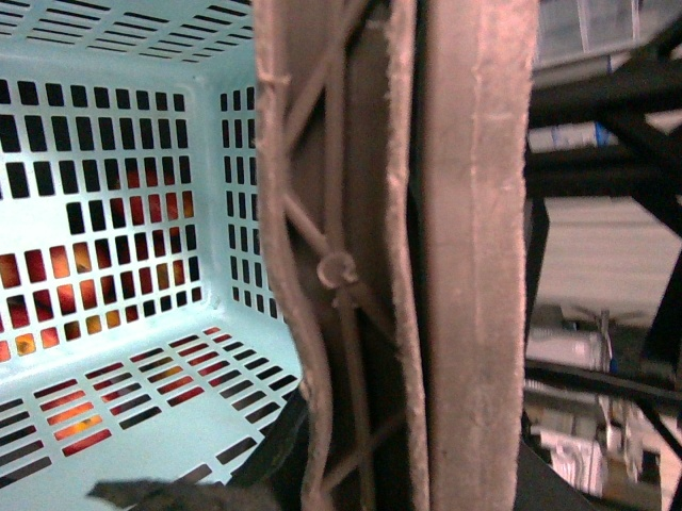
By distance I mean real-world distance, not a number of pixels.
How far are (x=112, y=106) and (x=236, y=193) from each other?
97 mm

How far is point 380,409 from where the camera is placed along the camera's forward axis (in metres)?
0.08

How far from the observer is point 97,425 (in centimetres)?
25.2

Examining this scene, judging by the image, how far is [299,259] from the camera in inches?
3.04

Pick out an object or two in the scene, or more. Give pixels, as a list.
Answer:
- brown ribbed handle (362,267)

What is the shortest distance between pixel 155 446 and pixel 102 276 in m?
0.13

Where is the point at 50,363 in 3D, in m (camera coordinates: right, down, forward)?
(-0.197, 0.069, 0.287)

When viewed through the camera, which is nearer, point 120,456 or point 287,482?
point 287,482

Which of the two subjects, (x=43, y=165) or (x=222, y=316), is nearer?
(x=43, y=165)

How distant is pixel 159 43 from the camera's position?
0.808ft

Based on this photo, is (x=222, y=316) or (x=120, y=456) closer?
(x=120, y=456)

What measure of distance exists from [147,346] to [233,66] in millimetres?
211

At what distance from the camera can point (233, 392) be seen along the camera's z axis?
28.2 cm

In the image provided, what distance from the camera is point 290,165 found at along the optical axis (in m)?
0.07

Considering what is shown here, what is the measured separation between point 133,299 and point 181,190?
0.09m

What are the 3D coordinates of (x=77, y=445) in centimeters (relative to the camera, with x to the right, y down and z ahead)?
(-14.9, 10.4, 23.8)

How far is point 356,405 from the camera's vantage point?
7.7 cm

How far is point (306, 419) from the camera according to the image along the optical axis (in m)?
0.08
